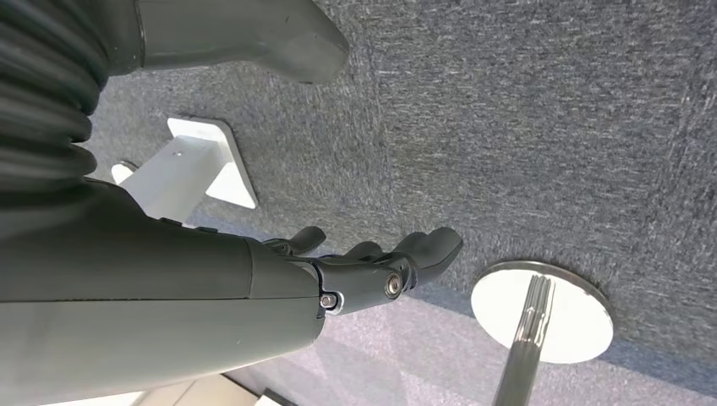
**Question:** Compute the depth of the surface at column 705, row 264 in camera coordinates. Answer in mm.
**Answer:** 596 mm

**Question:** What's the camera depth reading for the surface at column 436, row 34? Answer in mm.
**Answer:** 596 mm

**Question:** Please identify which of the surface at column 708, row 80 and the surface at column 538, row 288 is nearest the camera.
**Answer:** The surface at column 708, row 80

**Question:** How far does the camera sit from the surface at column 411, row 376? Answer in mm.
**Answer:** 1302 mm

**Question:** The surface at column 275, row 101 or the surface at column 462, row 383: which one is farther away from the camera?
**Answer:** The surface at column 462, row 383

